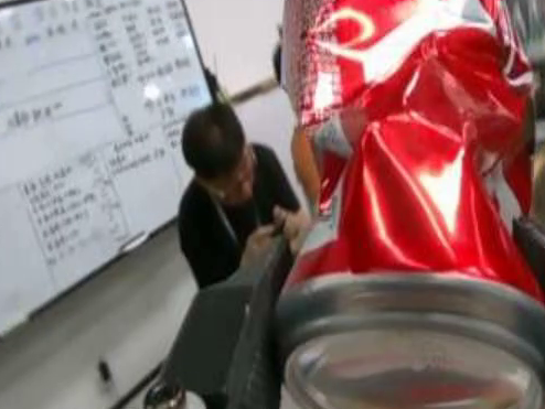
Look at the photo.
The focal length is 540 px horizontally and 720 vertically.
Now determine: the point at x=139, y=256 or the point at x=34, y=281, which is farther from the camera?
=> the point at x=139, y=256
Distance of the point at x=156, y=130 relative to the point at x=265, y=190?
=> 0.91 m
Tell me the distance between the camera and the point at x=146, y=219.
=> 2.46 m
